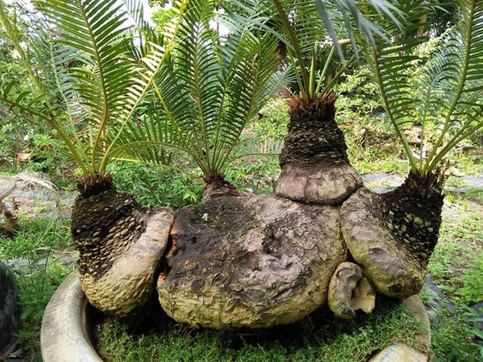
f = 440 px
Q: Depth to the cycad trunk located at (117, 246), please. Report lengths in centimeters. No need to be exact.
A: 99 cm.
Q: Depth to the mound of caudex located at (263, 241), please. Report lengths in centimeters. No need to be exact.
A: 97 cm.
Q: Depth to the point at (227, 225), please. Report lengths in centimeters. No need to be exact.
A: 104 cm.
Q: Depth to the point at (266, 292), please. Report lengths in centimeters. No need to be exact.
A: 88 cm.
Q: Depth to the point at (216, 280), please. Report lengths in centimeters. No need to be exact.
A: 91 cm.
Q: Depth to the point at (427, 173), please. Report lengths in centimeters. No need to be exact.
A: 99 cm.
